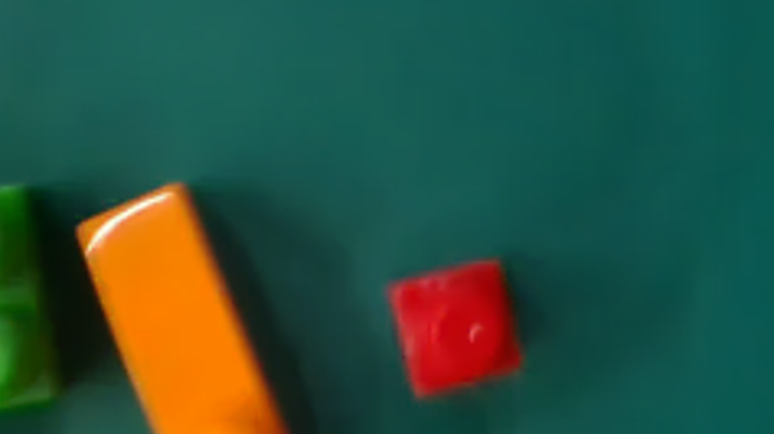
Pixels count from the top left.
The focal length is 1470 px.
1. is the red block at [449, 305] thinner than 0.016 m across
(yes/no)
no
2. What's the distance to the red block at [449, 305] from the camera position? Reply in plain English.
0.402 m from the camera.
